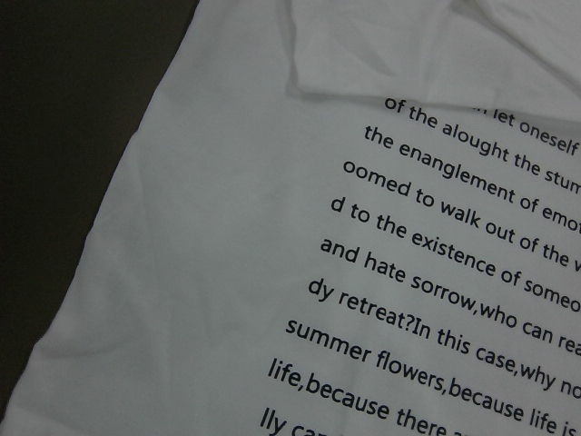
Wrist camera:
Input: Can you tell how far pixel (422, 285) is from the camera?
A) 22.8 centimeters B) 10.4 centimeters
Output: A)
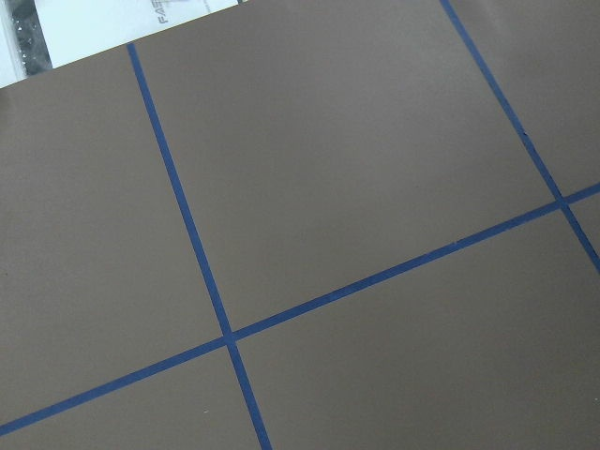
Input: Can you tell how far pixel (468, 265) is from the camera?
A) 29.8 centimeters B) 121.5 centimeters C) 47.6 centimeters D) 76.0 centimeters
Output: C)
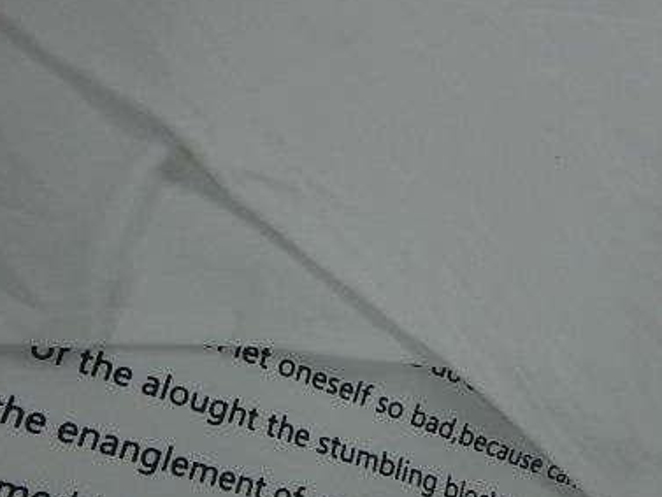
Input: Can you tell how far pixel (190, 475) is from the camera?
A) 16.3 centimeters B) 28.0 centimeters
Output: B)
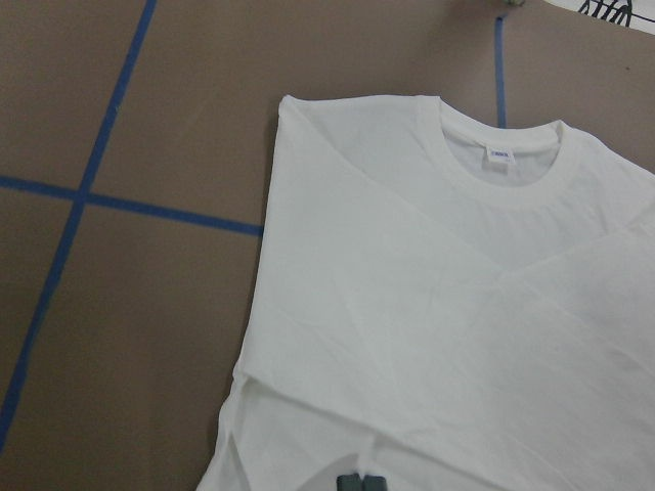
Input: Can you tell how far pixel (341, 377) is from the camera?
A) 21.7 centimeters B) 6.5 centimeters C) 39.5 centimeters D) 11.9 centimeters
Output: C)
